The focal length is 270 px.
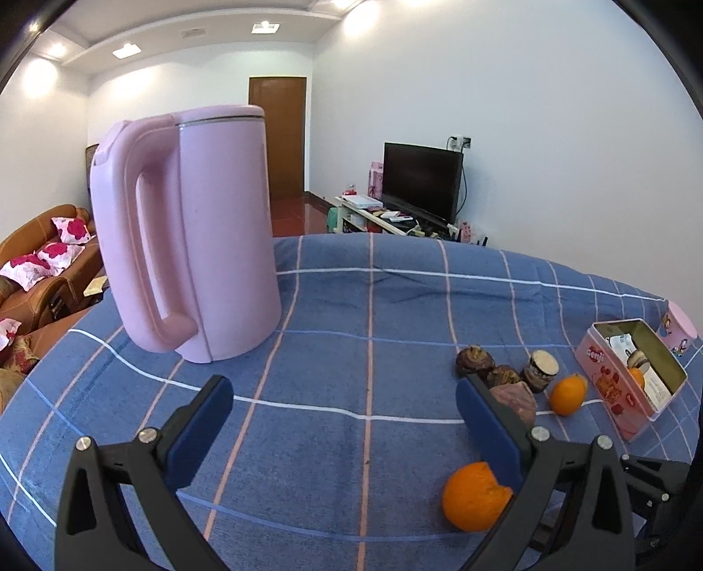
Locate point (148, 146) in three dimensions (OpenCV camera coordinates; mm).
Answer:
(-111, -87, 103)

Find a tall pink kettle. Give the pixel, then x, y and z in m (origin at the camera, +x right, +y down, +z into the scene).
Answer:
(189,237), at (-0.110, -0.045, 0.166)

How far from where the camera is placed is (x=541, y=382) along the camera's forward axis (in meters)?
0.193

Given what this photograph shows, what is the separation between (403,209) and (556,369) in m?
1.788

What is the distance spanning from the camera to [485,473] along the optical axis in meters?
0.115

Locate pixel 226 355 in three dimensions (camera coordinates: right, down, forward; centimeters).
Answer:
(-10.9, 5.1, 22.9)

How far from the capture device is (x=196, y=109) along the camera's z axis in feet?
0.409

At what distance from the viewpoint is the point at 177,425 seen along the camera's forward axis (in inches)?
2.63

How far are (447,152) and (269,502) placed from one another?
1.676 meters

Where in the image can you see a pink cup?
[680, 327]

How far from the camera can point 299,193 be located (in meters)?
4.097

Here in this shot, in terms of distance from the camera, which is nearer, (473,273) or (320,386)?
(320,386)

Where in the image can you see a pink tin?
[628, 378]

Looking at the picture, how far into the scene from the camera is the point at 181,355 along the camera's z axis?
0.738 ft

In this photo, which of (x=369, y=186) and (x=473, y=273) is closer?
(x=473, y=273)

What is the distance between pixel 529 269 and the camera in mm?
301

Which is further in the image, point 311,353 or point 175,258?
point 311,353

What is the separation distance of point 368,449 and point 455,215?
1.572 meters

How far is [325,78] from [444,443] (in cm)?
403.9

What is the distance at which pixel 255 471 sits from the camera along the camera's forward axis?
0.141 m
